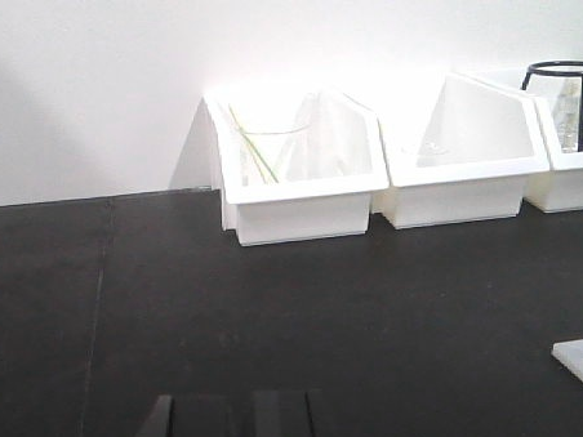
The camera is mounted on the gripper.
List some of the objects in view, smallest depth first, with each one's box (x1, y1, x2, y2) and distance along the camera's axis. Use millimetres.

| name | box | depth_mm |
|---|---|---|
| white plastic bin | [351, 72, 548, 228] | 763 |
| white plastic bin | [205, 84, 388, 245] | 805 |

